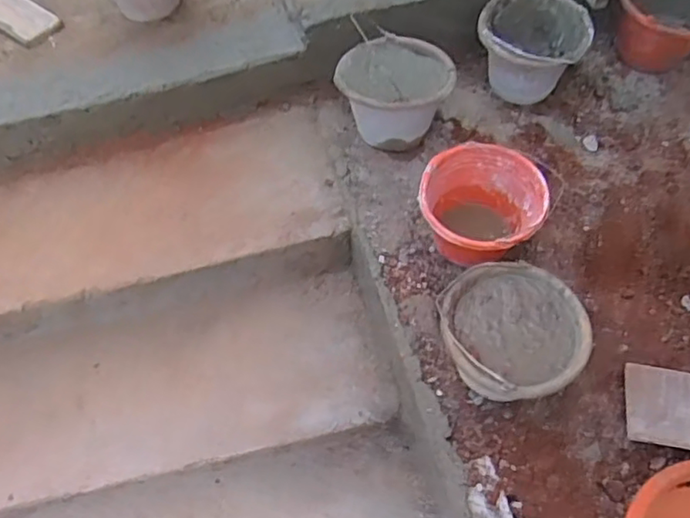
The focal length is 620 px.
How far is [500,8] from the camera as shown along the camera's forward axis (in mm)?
1480

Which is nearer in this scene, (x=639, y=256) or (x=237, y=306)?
(x=639, y=256)

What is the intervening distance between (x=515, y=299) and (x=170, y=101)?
0.997 m

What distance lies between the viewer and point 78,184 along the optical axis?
1.556m

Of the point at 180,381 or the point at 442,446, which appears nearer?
the point at 442,446

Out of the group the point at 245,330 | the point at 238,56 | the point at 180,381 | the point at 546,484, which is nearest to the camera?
the point at 546,484

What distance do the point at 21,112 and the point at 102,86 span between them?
200mm

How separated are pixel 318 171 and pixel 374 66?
0.269m

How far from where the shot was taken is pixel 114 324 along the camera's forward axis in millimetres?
1430

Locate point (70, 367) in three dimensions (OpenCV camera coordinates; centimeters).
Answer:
(-63.9, 25.6, 141.0)

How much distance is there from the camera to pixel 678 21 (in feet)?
4.627

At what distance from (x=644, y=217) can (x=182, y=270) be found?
1.023m

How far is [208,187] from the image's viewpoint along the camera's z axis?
1.520 m

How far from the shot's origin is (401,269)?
1326mm

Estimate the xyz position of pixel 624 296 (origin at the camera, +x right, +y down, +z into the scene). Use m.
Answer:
(0.564, 0.082, 1.240)

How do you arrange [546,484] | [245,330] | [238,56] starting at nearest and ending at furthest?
[546,484], [245,330], [238,56]

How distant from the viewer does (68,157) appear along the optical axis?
5.085ft

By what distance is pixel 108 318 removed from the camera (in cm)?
141.0

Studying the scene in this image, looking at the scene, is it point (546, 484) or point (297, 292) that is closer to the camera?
point (546, 484)

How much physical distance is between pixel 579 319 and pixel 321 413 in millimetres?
551

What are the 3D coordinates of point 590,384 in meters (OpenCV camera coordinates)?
(0.472, 0.244, 1.164)

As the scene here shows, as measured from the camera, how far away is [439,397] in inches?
45.91

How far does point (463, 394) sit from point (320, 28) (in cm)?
93.9
